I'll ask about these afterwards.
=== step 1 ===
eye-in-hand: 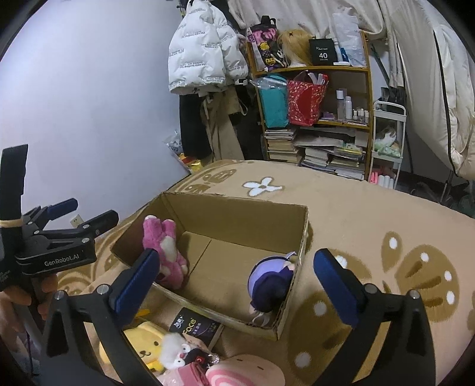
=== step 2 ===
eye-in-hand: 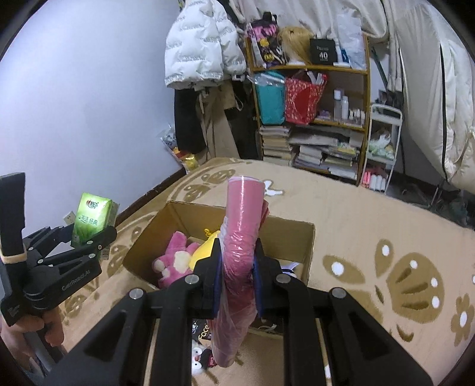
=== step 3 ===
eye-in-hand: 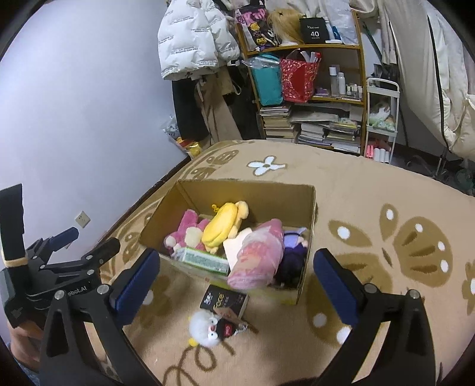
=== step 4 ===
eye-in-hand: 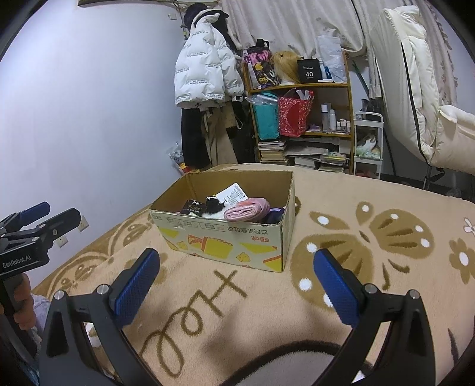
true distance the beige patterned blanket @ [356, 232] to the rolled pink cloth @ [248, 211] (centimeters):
24.6
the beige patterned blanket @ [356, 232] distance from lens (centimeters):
30.5
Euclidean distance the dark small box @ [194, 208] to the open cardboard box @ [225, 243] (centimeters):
12.5
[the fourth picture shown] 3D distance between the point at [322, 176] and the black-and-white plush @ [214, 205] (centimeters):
39.0
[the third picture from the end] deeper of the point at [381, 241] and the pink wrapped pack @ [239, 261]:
point at [381, 241]
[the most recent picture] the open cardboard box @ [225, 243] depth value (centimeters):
27.9
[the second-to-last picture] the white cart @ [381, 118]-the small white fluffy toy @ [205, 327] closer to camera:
small white fluffy toy
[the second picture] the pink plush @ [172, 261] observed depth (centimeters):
28.4
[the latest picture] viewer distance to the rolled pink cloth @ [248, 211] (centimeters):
22.0
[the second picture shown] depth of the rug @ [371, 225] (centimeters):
32.4
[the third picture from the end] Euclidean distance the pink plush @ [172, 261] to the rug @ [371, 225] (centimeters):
41.3
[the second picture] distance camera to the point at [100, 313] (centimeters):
23.9
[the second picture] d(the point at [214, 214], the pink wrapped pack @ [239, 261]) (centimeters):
19.2
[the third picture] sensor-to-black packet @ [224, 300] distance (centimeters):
24.4
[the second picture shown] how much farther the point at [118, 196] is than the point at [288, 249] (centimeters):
80.4
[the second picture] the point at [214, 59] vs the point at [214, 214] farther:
point at [214, 59]
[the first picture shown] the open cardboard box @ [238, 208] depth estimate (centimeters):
25.4
